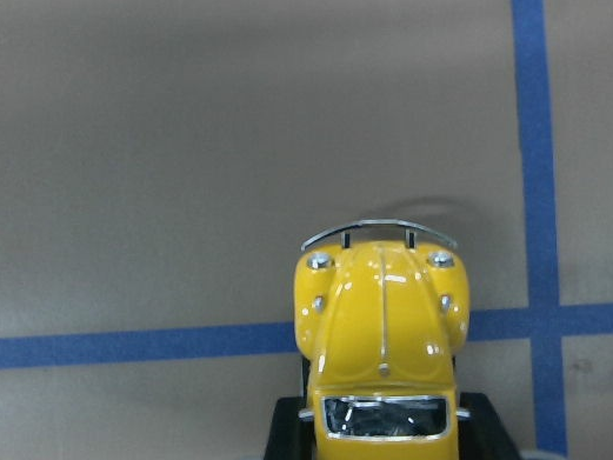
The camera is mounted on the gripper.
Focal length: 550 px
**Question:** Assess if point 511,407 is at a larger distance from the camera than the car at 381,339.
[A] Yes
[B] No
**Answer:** [A] Yes

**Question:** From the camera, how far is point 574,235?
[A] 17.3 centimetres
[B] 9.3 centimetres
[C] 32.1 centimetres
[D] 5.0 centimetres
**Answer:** [A] 17.3 centimetres

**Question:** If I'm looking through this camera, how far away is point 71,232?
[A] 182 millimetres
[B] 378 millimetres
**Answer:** [A] 182 millimetres

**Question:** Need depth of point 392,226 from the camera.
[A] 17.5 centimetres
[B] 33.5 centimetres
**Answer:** [A] 17.5 centimetres

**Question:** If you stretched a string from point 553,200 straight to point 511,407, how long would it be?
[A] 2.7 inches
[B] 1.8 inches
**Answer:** [A] 2.7 inches

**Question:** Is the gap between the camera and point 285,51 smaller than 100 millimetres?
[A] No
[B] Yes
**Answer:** [A] No

